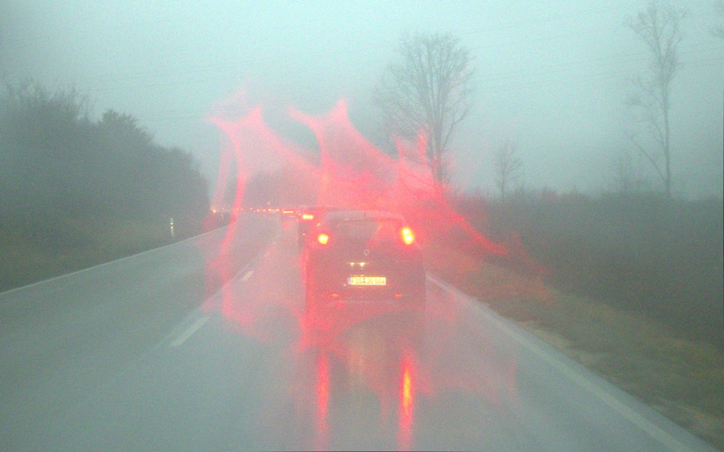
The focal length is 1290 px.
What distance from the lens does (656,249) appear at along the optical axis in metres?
28.4

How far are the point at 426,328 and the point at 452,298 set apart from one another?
20.3 inches

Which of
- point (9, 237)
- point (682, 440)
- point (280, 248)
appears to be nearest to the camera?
point (682, 440)

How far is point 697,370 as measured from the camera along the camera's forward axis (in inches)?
462

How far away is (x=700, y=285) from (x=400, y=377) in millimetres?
7861

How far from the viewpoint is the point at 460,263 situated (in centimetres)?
1676

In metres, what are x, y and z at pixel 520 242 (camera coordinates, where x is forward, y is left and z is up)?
(44.14, -5.50, -0.72)

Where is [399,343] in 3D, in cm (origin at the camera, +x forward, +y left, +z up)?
(1676, -52, -157)

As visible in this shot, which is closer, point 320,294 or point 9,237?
point 320,294

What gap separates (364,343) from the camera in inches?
659

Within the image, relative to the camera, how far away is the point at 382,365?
16728 mm

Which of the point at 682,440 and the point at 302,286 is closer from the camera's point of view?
the point at 682,440

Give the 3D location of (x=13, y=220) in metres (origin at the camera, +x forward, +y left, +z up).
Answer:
(39.19, 10.49, 0.01)

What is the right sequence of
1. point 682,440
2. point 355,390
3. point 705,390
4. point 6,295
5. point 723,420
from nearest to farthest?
point 682,440, point 723,420, point 705,390, point 355,390, point 6,295

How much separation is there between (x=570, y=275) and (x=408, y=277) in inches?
812

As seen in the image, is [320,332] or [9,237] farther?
[9,237]

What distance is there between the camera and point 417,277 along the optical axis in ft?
55.0

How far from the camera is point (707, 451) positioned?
26.9 feet

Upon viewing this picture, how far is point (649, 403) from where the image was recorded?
33.5 ft

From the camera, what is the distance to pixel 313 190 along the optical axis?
43.4 m

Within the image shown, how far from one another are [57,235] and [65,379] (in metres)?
31.2

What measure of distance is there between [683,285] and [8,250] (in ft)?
55.1

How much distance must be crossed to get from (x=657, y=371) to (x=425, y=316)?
17.3 ft
